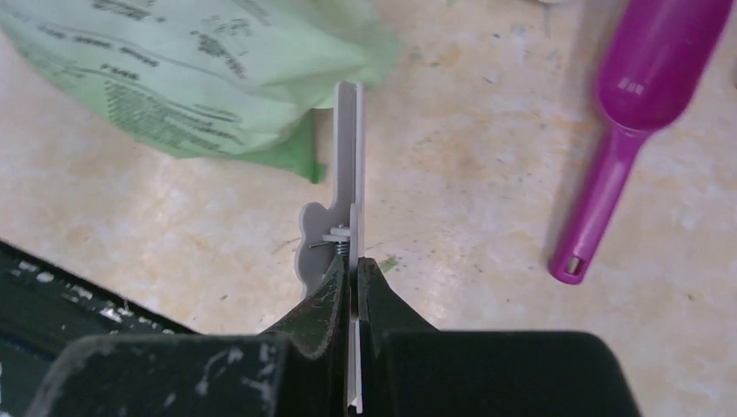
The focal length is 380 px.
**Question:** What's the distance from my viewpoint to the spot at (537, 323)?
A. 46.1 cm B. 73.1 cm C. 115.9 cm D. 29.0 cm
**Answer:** D

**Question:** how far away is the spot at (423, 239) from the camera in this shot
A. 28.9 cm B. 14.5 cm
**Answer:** A

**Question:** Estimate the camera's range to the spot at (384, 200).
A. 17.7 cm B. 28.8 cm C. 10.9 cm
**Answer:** B

